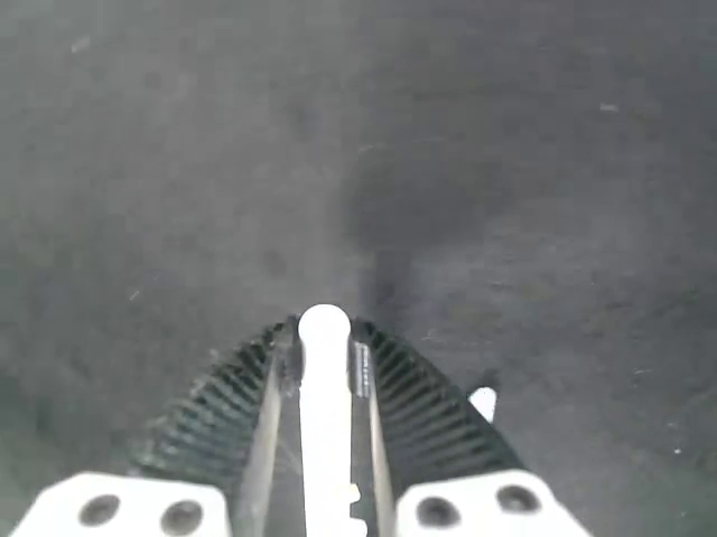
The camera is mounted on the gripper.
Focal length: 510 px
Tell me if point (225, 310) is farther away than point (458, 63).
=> Yes
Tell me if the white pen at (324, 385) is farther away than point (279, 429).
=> No
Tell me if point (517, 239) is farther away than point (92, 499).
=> Yes
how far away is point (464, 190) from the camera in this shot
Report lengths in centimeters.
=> 13.2 cm
